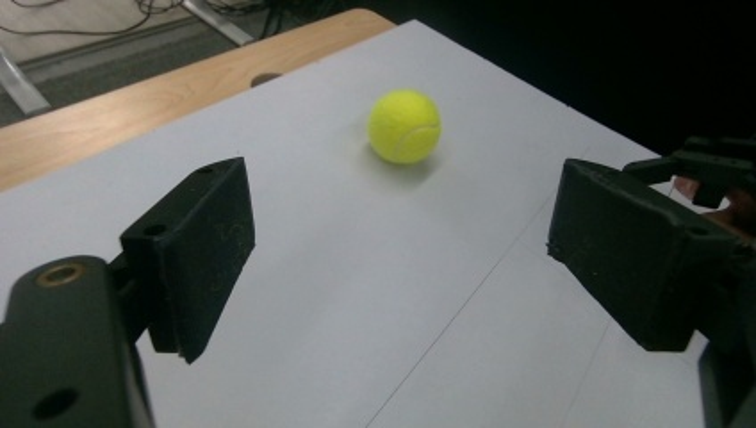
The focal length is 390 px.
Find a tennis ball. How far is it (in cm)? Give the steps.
Location: (405, 120)
Edge pixels: (404, 90), (404, 163)
Span in the image = 163 - 90 = 73 px
Physical span ≈ 6.3 cm
Distance = focal length × physical span / span in the image = 390 × 6.3 / 73 = 33.7 cm
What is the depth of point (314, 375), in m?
0.24
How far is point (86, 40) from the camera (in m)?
1.53
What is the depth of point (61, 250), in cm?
25.5
